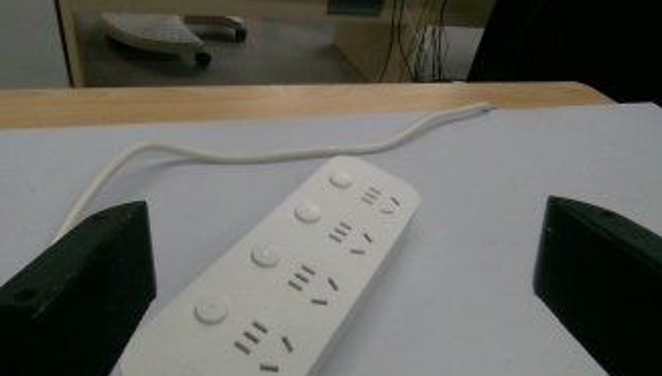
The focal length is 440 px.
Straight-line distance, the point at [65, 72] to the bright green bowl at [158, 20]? No bright green bowl in view, so I can't say.
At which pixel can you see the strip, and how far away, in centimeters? [275, 289], 21.0 cm
